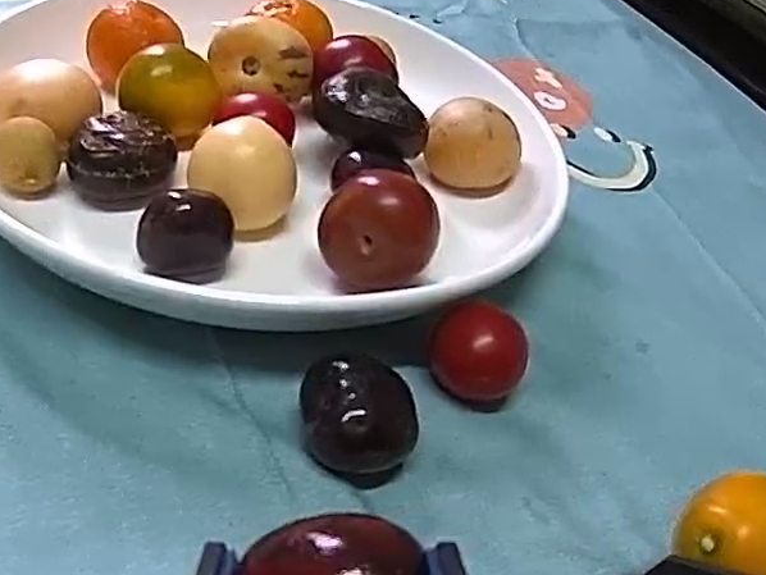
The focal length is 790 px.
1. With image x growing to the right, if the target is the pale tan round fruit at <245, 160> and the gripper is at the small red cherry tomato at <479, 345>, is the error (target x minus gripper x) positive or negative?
negative
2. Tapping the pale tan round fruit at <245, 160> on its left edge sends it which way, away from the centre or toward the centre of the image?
toward the centre
